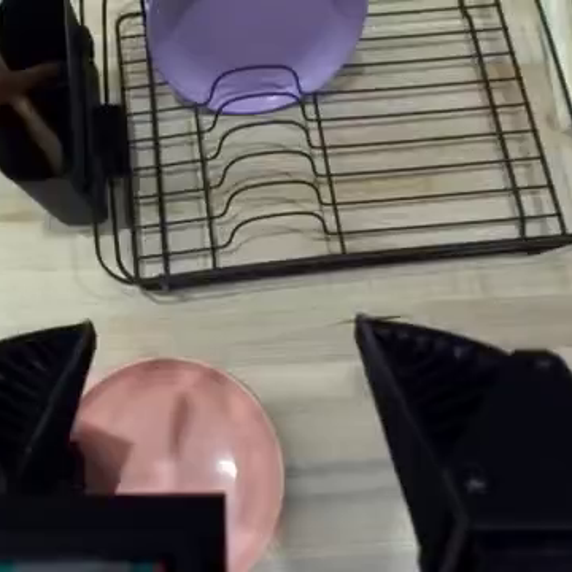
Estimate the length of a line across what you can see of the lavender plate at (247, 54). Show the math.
Actual size ≈ 16.5 cm
Edges: (153, 57), (348, 57)
Size in pixels = 348 − 153 = 195 px
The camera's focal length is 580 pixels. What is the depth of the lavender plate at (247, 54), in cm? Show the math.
Distance = focal length × actual size / size in pixels = 580 × 16.5 / 195 = 49.1 cm
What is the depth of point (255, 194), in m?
0.513
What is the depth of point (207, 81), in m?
0.504
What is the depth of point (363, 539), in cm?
43.8
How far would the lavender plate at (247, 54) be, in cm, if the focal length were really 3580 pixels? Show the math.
Distance = focal length × actual size / size in pixels = 3580 × 16.5 / 195 = 302.9 cm
